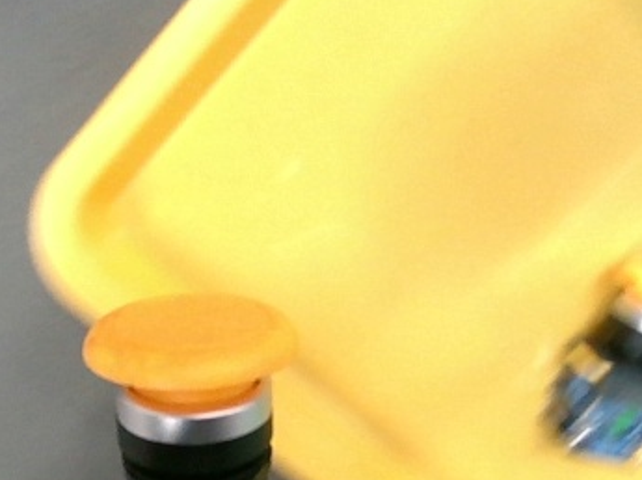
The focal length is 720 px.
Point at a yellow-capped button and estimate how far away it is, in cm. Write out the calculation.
Position in the image: (188, 345)
Edge pixels: (82, 353), (293, 353)
Apparent span = 293 - 82 = 211 px
True span ≈ 3.8 cm
Distance from the camera = focal length × true span / apparent span = 720 × 3.8 / 211 = 13.0 cm
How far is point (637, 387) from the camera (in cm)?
27.8
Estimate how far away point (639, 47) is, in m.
0.267
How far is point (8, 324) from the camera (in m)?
0.296
